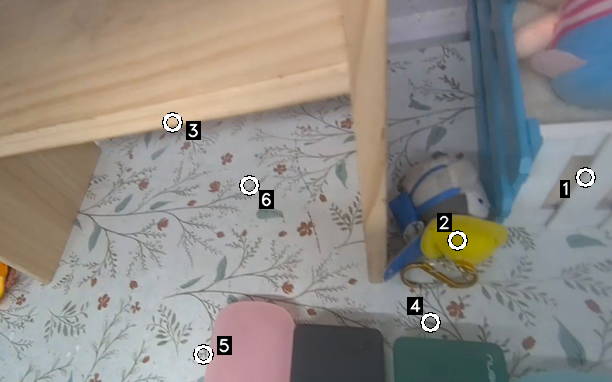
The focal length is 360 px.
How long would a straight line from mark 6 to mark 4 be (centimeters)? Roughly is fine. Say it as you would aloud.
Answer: twenty-two centimetres
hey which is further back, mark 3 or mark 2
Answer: mark 2
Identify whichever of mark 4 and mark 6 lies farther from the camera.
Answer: mark 6
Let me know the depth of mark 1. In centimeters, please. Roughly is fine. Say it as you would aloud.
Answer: twenty-seven centimetres
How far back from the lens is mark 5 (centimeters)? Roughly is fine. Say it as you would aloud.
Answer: thirty-one centimetres
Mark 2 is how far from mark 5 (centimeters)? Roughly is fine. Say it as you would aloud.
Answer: twenty-three centimetres
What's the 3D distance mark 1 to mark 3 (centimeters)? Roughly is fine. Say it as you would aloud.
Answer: twenty-seven centimetres
